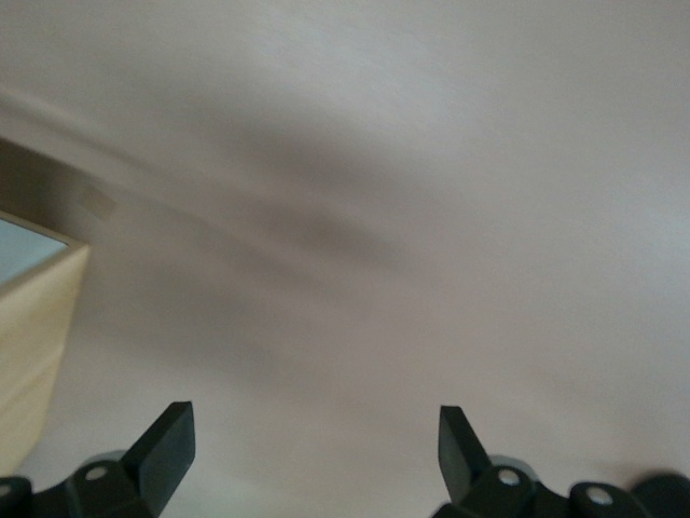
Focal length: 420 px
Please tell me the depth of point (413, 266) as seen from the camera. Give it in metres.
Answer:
The z-distance from the camera to point (413, 266) is 0.404 m.
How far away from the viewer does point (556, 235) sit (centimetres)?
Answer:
From the viewpoint of this photo, point (556, 235) is 39.8 cm away.
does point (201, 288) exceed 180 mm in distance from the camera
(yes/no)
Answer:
yes
